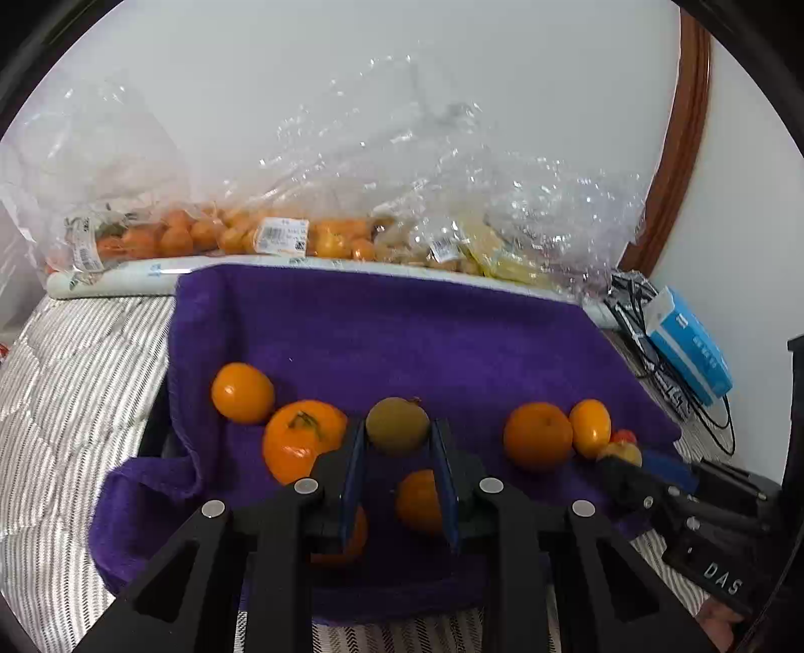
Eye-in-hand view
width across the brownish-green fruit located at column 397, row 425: 2.4 cm
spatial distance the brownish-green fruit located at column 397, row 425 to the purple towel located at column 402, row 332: 12.6 cm
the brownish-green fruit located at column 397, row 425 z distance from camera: 11.2 cm
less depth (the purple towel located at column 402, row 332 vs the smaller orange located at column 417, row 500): The smaller orange
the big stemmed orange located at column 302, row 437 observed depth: 11.7 cm
